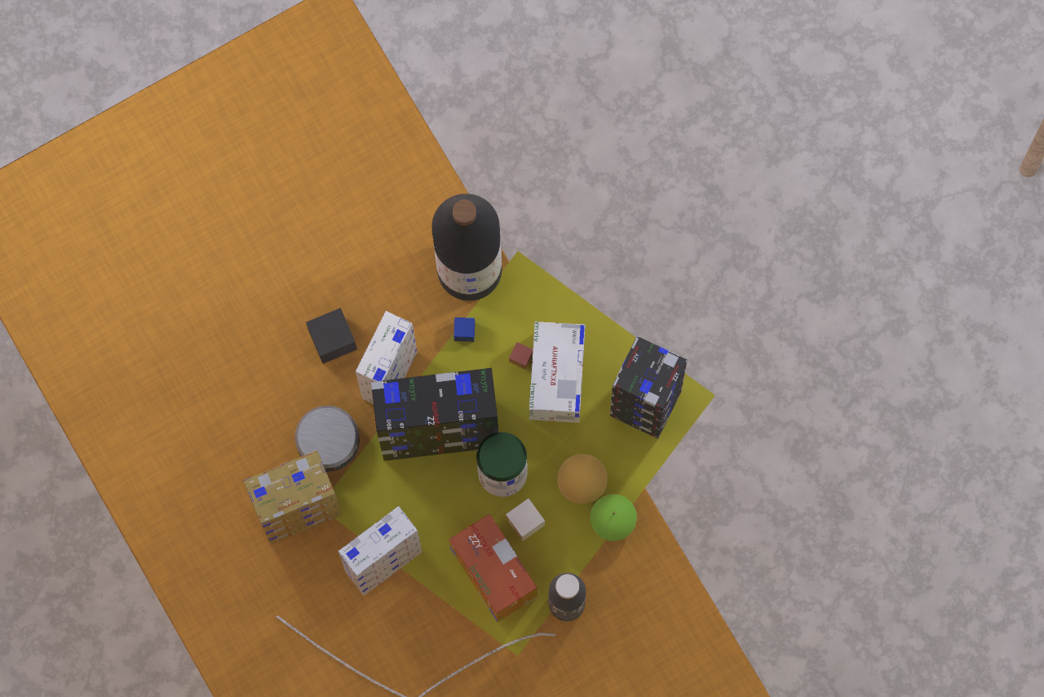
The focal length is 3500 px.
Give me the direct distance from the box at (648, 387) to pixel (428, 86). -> approximately 1.2 m
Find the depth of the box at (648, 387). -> approximately 4.5 m
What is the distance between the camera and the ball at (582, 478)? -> approximately 4.6 m
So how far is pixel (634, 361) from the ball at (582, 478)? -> approximately 0.2 m
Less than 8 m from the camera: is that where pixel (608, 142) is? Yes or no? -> yes
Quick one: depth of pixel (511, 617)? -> approximately 4.6 m
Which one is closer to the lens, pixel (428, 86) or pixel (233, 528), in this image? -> pixel (233, 528)
